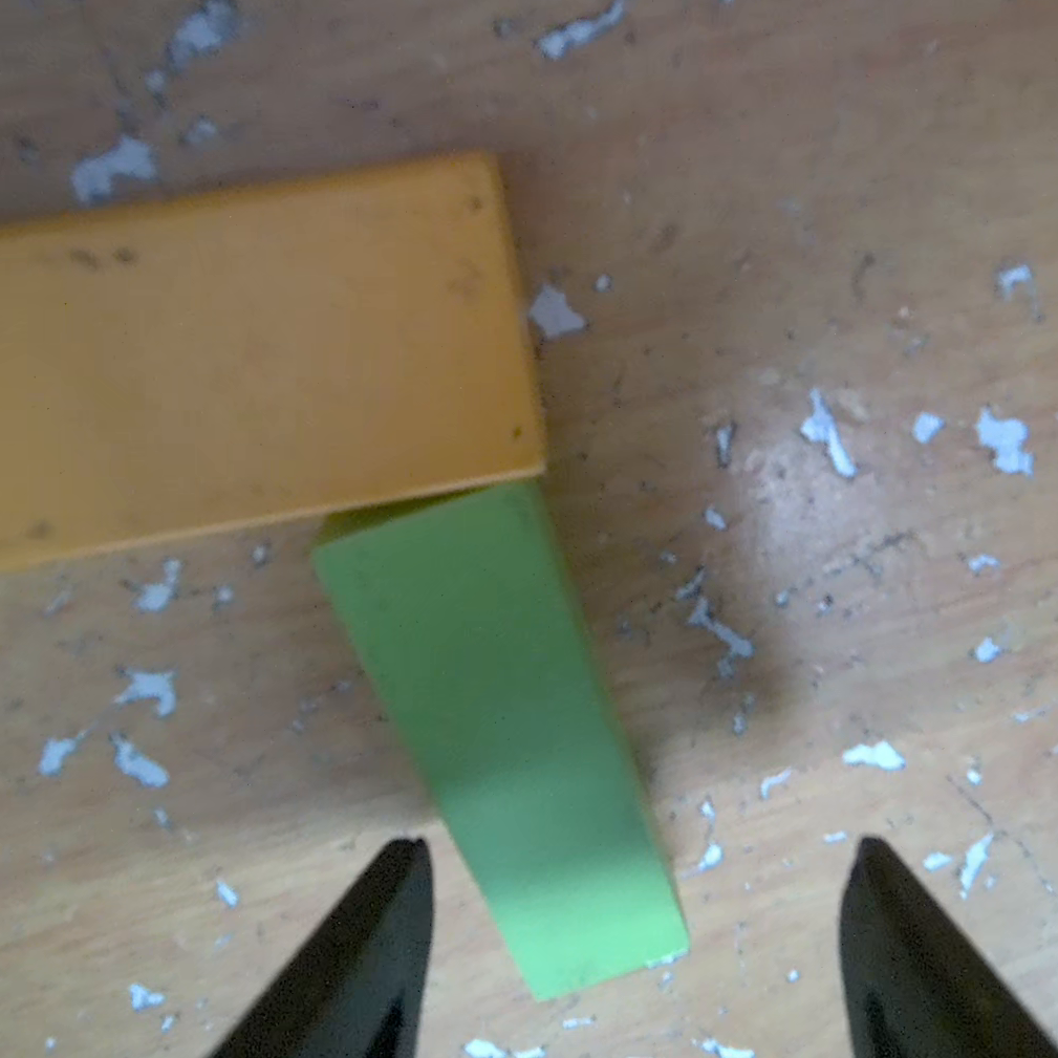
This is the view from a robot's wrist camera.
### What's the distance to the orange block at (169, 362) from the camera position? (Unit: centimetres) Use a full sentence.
The distance between the lens and the orange block at (169, 362) is 6.6 centimetres.

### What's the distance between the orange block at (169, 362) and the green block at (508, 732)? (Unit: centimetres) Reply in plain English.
Straight-line distance, the orange block at (169, 362) to the green block at (508, 732): 5.2 centimetres.

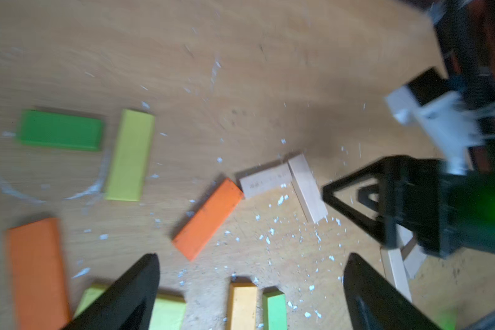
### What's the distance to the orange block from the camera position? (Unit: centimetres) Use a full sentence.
The distance between the lens and the orange block is 23.7 centimetres.

